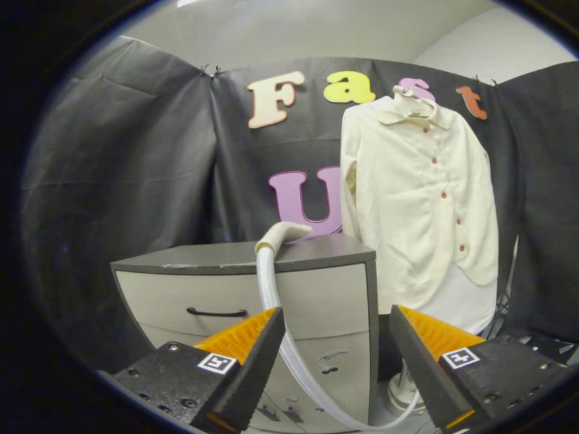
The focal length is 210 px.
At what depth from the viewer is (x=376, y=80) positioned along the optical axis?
74.5 centimetres

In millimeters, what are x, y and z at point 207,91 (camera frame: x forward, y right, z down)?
(811, -442, -679)

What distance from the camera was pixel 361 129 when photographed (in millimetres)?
453

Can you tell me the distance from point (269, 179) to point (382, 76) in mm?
786

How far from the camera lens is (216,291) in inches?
12.02

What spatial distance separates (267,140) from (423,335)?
0.848 m

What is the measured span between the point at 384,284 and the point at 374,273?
15.2cm

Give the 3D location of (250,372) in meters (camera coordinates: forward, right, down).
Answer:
(0.070, -0.023, 0.078)

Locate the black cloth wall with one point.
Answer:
[124,175]

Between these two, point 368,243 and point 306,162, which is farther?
point 306,162

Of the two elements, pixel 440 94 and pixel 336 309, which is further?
pixel 440 94

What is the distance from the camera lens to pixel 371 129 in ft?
1.465

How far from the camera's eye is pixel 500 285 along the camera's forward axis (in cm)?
66.7

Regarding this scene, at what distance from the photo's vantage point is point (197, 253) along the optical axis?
0.451 meters

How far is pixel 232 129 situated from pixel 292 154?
0.290 meters

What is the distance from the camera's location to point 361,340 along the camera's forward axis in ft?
0.977

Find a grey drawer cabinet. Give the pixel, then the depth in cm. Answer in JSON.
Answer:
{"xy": [315, 293], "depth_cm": 29.6}

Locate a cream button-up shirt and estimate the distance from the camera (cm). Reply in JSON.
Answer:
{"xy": [419, 195], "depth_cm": 40.9}

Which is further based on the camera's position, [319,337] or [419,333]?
[319,337]

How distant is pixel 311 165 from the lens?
2.609 feet
